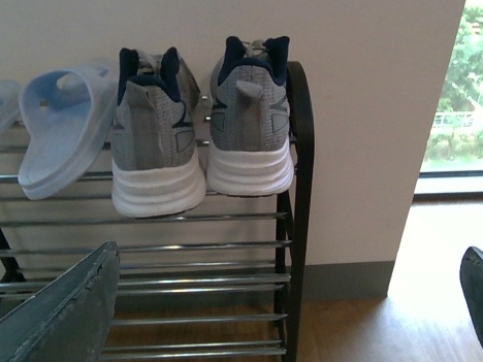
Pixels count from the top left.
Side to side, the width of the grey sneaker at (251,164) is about 6.8 centimetres.
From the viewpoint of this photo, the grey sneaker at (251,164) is 34.2 centimetres away.
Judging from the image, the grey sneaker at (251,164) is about 13.5 centimetres long.
